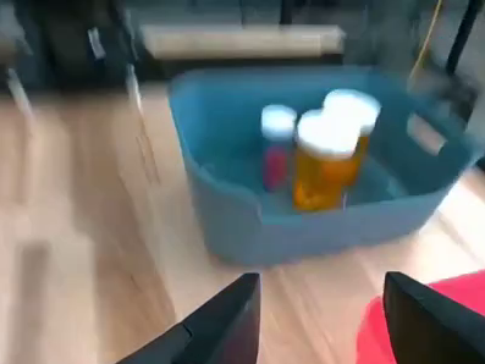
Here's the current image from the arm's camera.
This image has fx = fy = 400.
Looking at the gripper, is the round white cap @ <277, 115> off to its left or its right?
=> left
How should the TCP move vertically in its camera image, up or down, to point straight at the round white cap @ <277, 115>?
=> up
Compare the dark teal bin @ <259, 232> and the bottle @ <326, 138>: which is nearer the fingertips?
=> the dark teal bin
What is the projected distance from the fingertips to the round white cap @ <277, 115> along the approach direction?
=> 219 mm
